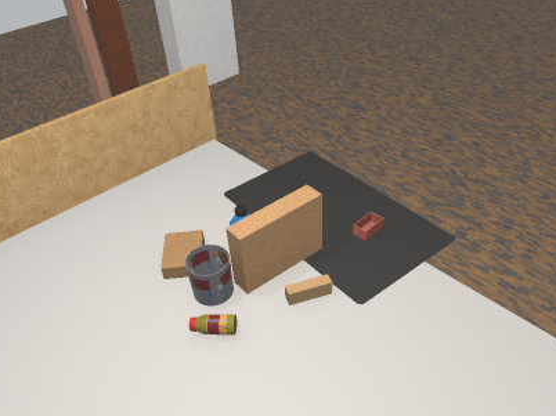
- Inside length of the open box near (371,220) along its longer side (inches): 2.7
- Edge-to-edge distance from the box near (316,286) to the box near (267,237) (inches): 2.5
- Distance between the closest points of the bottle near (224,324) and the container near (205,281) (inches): 1.9
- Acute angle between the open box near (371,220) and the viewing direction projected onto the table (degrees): 48
